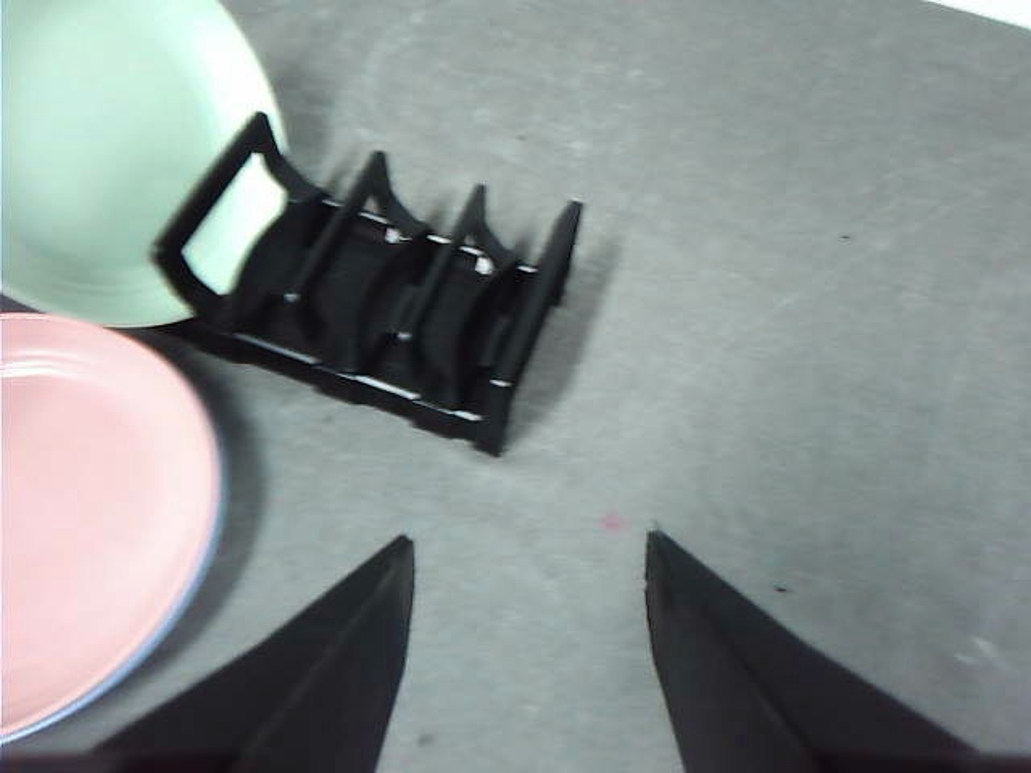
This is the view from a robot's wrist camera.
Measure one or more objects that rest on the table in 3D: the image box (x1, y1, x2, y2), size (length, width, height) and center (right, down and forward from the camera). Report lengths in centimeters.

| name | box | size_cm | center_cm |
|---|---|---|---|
| black dish rack | [153, 113, 582, 454] | [18.4, 11.3, 7.8] | [-7.1, -5.4, 38.7] |

